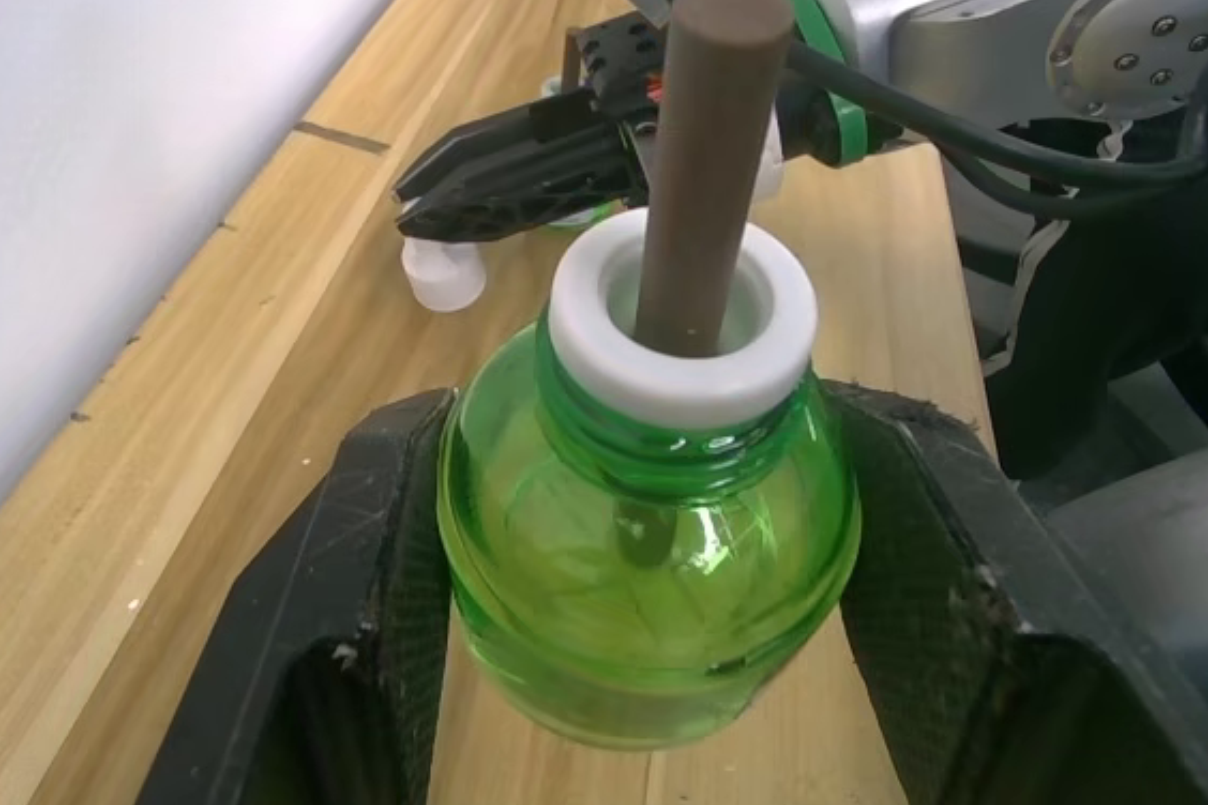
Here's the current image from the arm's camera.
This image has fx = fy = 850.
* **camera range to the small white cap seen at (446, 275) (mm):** 284
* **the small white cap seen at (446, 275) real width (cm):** 2.7
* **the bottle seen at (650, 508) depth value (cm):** 7.1
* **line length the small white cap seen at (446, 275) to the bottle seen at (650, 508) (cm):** 22.2
